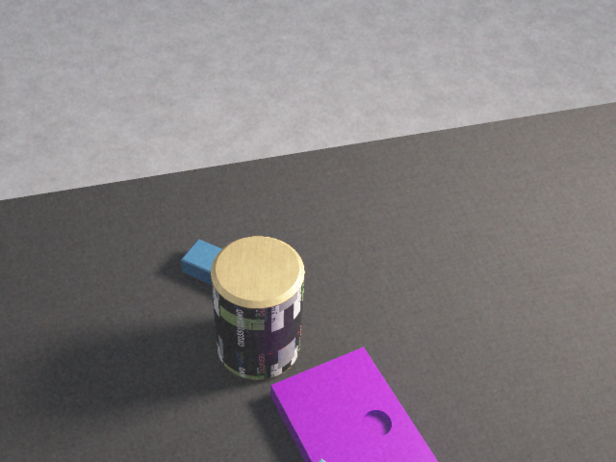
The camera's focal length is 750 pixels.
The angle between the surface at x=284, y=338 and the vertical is 0 degrees.
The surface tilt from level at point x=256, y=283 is 0 degrees.
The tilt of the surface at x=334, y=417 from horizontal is 0 degrees.
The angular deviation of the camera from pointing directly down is 43 degrees.
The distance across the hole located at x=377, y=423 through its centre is 1 inch.
